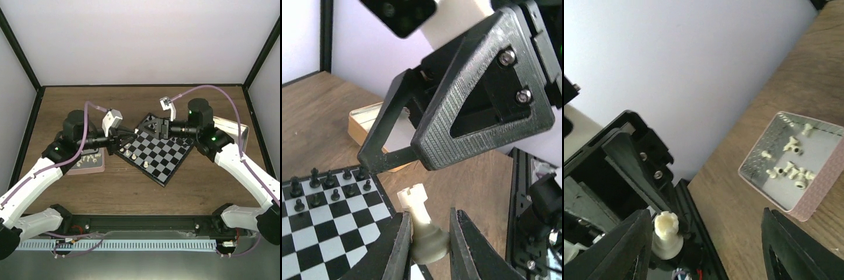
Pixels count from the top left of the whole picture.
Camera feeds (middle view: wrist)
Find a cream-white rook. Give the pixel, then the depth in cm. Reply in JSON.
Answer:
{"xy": [417, 205], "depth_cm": 8.8}

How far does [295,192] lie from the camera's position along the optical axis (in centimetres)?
40.8

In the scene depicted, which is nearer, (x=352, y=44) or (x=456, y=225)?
(x=456, y=225)

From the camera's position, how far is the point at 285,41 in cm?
66.4

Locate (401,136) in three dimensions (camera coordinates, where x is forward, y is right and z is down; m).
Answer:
(0.640, -0.057, -0.009)

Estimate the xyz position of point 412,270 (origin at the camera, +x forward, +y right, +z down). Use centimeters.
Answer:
(36.4, -1.4, 21.0)

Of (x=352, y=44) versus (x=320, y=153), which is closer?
(x=320, y=153)

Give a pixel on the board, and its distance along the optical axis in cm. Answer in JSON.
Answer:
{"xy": [310, 233], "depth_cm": 36.6}

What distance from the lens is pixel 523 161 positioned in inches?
27.76

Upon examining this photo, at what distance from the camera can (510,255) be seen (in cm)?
44.4

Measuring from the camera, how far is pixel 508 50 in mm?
110

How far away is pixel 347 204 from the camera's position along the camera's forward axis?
1.386ft

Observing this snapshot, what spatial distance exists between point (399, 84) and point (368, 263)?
11.9cm

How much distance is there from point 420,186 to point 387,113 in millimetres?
66

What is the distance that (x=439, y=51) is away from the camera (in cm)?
14.8

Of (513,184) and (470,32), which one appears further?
(513,184)

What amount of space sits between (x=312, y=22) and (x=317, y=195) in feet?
1.926

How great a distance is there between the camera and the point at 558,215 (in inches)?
15.86

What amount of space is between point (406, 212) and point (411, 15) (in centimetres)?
12.2
